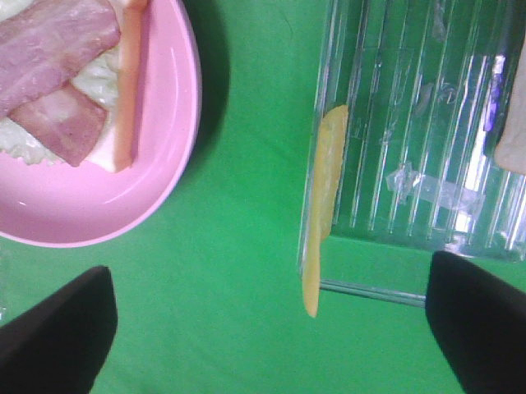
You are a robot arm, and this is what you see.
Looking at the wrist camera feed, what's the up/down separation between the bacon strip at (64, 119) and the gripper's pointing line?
2.2 cm up.
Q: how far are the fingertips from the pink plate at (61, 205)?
Around 20.3 cm.
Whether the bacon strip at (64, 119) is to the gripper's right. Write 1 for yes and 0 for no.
0
